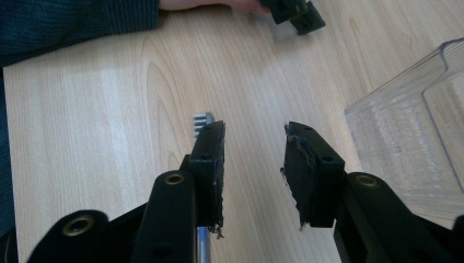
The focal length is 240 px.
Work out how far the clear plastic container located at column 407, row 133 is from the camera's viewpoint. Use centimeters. 16.8
